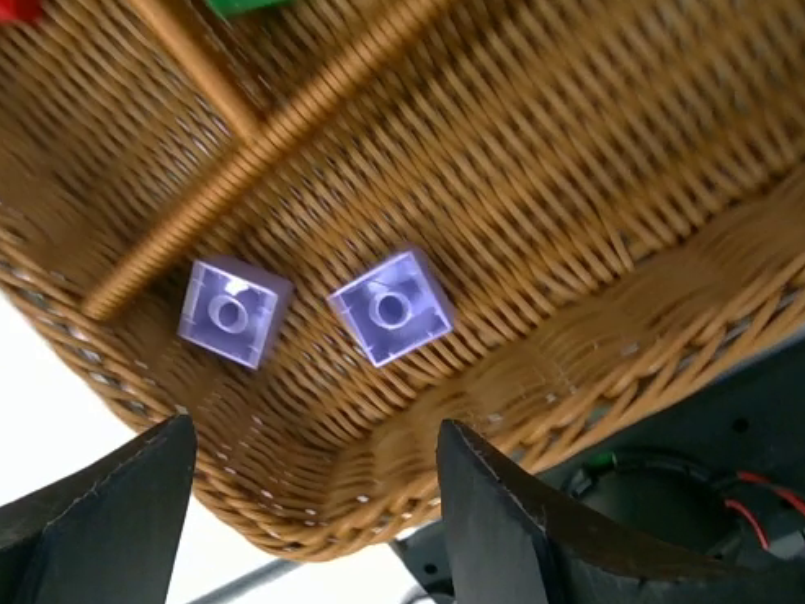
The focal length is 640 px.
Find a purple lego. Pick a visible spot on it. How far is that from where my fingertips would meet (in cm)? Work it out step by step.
Where the fingertips would meet: at (312, 435), depth ~ 14.9 cm
Purple lego: at (394, 309), depth ~ 22.3 cm
Forward = object depth - fingertip depth = 22.3 - 14.9 = 7.4 cm
Right of the fingertips ~ 2.6 cm
Down from the fingertips ~ -3.5 cm
Distance = sqrt(forward**2 + right**2 + down**2) = sqrt(7.4**2 + 2.6**2 + (-3.5)**2) = 8.6 cm
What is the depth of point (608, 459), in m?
0.25
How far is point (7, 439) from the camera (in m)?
0.32
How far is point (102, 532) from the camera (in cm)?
9.4
